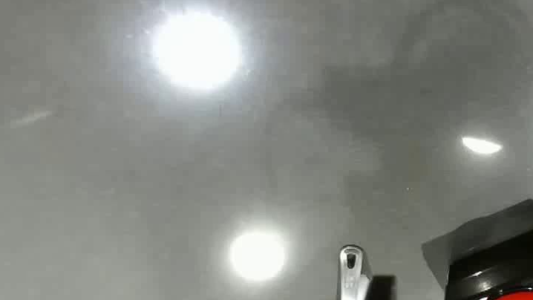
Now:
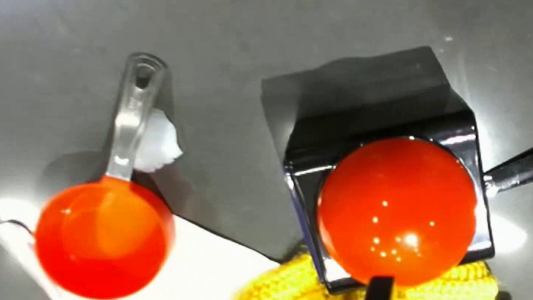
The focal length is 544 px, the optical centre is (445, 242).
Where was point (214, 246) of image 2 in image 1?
out of view
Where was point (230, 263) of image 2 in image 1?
out of view
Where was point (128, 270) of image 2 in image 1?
out of view
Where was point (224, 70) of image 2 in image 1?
[397, 244]
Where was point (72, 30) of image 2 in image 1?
[307, 241]
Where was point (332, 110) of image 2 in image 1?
[471, 252]
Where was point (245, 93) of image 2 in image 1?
[412, 255]
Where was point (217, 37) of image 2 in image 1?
[388, 226]
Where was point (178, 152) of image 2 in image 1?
hidden
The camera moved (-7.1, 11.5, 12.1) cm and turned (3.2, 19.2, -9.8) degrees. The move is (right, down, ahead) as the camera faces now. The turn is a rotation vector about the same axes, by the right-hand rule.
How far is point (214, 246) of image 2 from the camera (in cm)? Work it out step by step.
Same point in image 1: out of view, so can't triangulate
Depth by eye: about 39.2 cm
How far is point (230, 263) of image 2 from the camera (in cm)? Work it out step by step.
Same point in image 1: out of view, so can't triangulate
Depth by eye: about 39.9 cm
